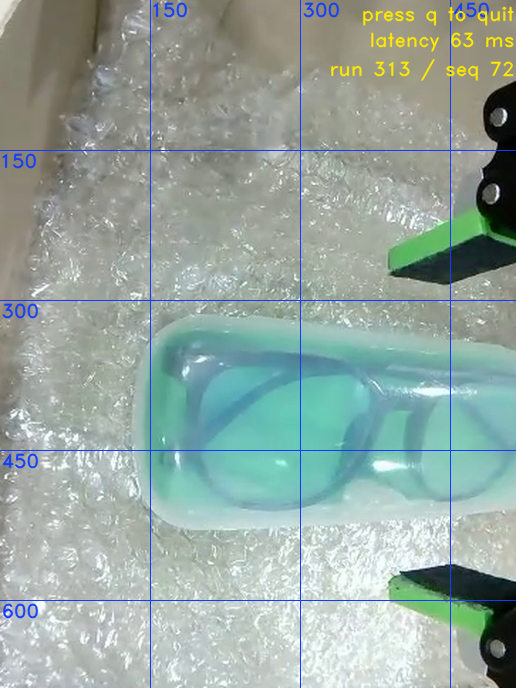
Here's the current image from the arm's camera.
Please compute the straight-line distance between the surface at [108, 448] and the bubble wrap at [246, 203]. 9.3 cm
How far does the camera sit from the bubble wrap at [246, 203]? 17.2 cm
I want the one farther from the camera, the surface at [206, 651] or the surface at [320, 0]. The surface at [206, 651]
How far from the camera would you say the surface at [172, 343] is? 14.4 cm
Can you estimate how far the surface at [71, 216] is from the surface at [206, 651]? 15.3 cm
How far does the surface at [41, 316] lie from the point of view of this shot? 14.9 cm
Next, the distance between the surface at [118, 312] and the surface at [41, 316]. 2.4 cm
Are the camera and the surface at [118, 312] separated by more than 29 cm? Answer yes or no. No
